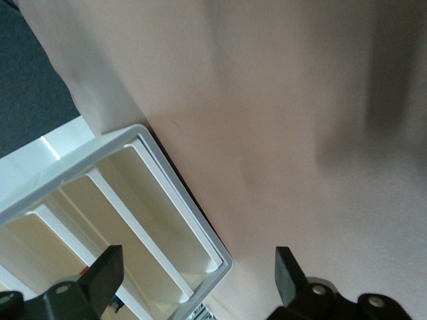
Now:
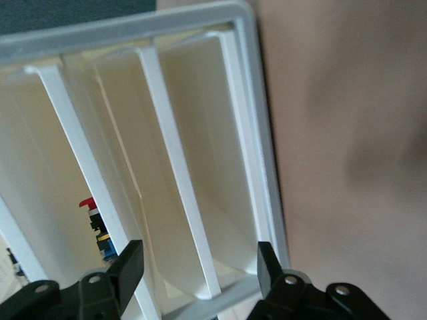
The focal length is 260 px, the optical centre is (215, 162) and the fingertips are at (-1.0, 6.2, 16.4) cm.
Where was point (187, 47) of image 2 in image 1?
[116, 155]
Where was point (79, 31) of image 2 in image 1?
[50, 181]
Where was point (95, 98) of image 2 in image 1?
[66, 208]
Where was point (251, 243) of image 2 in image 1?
[204, 252]
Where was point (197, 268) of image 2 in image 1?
[173, 284]
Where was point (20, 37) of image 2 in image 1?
[19, 200]
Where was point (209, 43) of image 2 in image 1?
[127, 149]
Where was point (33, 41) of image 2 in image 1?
[27, 199]
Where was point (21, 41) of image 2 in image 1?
[19, 201]
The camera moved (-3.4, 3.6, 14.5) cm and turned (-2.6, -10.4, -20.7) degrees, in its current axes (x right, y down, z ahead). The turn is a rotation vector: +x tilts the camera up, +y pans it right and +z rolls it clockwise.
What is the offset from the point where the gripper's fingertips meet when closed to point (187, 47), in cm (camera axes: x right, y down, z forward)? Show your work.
Same point in image 1: (116, 155)
Lens distortion: small
Without the rotation = (116, 155) rotated by (2.6, 10.4, 20.7) degrees = (176, 119)
Shift in y = 119 - 47 = 72 px
Pixels from centre = 119 - 162 = -43 px
Depth = (focal length * move down - pixels from centre * move ahead) / shift = (260 * 3.6 - (-43) * 14.5) / 72 = (936 - (-623.5)) / 72 = 1559.5 / 72 = 21.7 cm
Right of the camera: about -2.3 cm
Down from the camera: about -9.8 cm
Offset = (right, down, depth) - fingertips = (-2.3, -9.8, 21.7) - (-1.0, 6.2, 16.4) = (-1.3, -16.0, 5.3) cm
Between the fingers? no
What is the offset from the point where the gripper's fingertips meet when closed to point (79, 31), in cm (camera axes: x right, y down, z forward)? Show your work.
Same point in image 1: (50, 181)
Lens distortion: small
Without the rotation = (50, 181) rotated by (2.6, 10.4, 20.7) degrees = (114, 122)
Shift in y = 122 - 31 = 91 px
Pixels from centre = 122 - 162 = -40 px
Depth = (focal length * move down - pixels from centre * move ahead) / shift = (260 * 3.6 - (-40) * 14.5) / 91 = (936 - (-580)) / 91 = 1516 / 91 = 16.7 cm
Right of the camera: about -8.9 cm
Down from the camera: about -8.6 cm
Offset = (right, down, depth) - fingertips = (-8.9, -8.6, 16.7) - (-1.0, 6.2, 16.4) = (-7.9, -14.8, 0.3) cm
Between the fingers? no
